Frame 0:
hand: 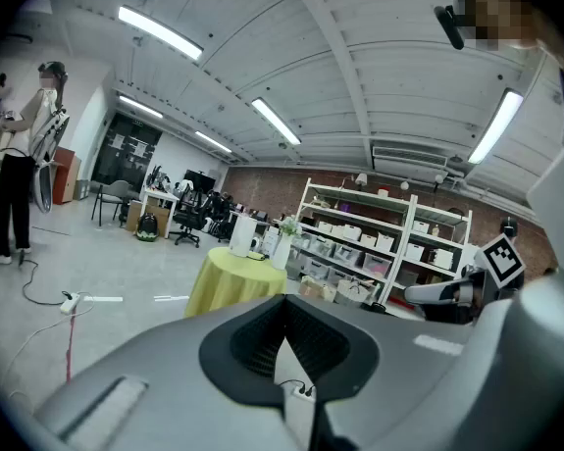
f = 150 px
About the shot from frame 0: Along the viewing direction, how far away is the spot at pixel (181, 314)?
Depth: 0.96 meters.
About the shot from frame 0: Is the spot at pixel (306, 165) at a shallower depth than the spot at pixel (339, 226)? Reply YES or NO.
NO
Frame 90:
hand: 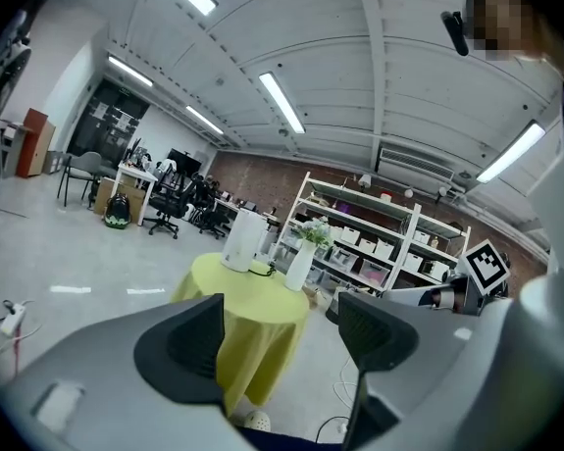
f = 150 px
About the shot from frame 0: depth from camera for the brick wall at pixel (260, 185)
Looks like 4.72 meters.
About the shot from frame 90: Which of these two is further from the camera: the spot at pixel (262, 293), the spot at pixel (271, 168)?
It's the spot at pixel (271, 168).
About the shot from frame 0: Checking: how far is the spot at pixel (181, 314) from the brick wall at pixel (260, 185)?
My estimate is 4.27 meters.
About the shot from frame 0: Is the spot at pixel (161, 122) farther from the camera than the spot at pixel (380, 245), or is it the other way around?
The spot at pixel (161, 122) is further.
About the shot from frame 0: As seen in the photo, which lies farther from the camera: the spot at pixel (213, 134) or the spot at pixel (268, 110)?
The spot at pixel (213, 134), by depth.
